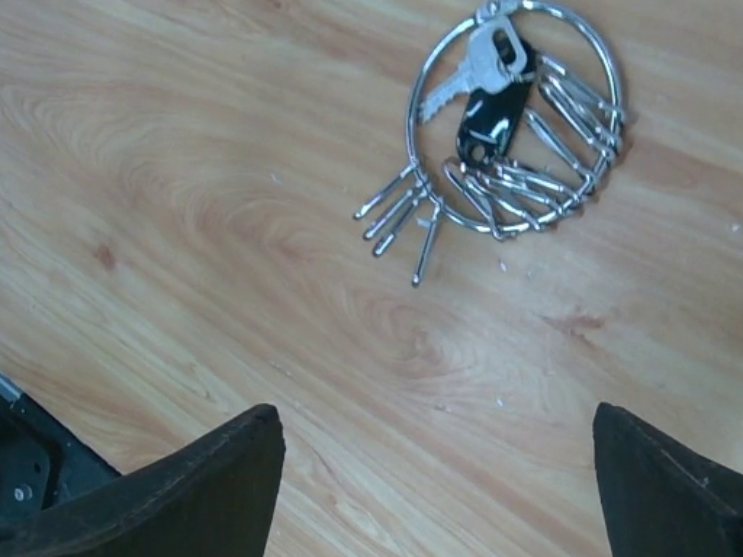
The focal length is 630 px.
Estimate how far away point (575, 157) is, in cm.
22.2
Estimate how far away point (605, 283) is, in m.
0.227
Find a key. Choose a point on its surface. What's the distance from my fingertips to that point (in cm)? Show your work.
Where the fingertips would meet: pixel (414, 420), depth: about 14.9 cm
Key: pixel (485, 73), depth: about 23.1 cm
Forward = object depth - fingertip depth = 23.1 - 14.9 = 8.2 cm
Right of the fingertips: about 2.3 cm
Down from the fingertips: about -11.9 cm
Total distance = sqrt(forward^2 + right^2 + down^2) = sqrt(8.2^2 + 2.3^2 + (-11.9)^2) = 14.6 cm
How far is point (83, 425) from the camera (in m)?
0.371
